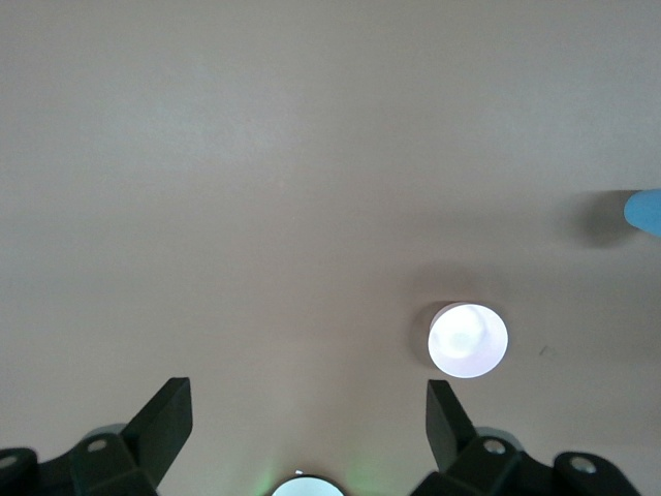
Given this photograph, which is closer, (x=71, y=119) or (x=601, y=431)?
(x=71, y=119)

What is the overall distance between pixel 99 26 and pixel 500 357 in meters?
0.766

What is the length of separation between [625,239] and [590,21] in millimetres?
318

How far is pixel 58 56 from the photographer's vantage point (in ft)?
1.886

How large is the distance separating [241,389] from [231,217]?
0.295 m

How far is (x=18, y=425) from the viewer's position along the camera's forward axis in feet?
2.332

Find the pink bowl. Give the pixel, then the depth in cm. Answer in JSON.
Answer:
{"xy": [468, 340], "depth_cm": 64.9}

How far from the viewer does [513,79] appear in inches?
22.19

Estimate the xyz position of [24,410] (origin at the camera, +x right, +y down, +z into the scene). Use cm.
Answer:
(-54.9, 28.1, 70.4)

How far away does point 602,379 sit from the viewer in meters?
0.659

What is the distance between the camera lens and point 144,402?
69.4 centimetres

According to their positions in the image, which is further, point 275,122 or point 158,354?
point 158,354

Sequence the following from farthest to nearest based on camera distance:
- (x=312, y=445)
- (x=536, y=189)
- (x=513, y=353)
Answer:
1. (x=312, y=445)
2. (x=513, y=353)
3. (x=536, y=189)

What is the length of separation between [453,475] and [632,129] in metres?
0.669

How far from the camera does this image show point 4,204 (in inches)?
24.61

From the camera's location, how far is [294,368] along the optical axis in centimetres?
67.1

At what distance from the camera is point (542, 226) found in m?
0.607

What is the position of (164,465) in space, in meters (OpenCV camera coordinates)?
(-0.054, 0.068, 0.126)
